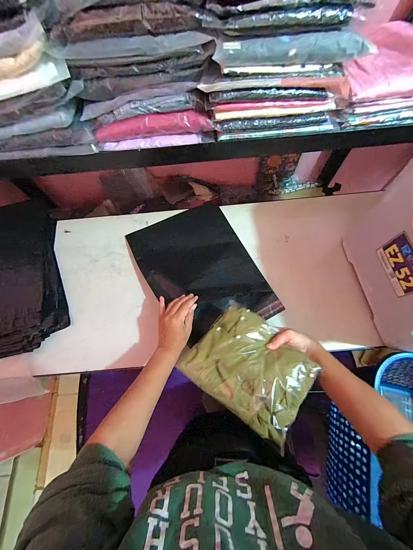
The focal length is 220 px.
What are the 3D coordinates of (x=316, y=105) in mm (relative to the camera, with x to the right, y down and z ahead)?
(233, -358, 473)

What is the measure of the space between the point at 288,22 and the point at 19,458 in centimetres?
170.2

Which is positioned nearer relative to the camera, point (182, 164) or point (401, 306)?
point (401, 306)

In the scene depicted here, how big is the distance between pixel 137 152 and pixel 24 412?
1274 millimetres

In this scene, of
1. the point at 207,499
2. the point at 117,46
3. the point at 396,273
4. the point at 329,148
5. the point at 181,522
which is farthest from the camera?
the point at 329,148

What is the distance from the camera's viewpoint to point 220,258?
623mm

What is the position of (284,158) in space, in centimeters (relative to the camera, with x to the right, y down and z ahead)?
(36.9, -54.8, 105.3)

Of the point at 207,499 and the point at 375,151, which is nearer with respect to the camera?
the point at 207,499

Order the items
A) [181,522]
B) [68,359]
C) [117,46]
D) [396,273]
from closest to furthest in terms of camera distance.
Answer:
[181,522] → [117,46] → [396,273] → [68,359]

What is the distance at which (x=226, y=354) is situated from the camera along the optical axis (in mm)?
443

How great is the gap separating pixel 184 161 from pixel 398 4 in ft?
2.671

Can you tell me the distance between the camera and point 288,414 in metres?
0.390

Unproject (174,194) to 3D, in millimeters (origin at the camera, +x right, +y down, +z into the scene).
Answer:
(-163, -408, 1132)

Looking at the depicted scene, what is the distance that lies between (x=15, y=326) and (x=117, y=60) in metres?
0.624

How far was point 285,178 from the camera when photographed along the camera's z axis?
3.835ft

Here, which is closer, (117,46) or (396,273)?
(117,46)

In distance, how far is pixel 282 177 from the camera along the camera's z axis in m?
1.136

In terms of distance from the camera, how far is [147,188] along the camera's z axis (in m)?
1.138

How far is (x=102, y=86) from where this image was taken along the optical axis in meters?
0.426

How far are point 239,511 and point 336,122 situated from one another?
0.703 meters

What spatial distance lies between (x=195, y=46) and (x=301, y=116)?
0.820 ft

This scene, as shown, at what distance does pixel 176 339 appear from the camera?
0.453 m

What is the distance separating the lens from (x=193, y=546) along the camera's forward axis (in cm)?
20.6
